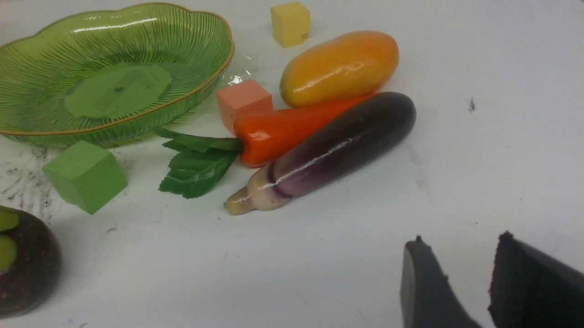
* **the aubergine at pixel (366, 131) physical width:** 4cm
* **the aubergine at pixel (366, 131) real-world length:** 16cm
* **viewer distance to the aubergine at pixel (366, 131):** 30cm
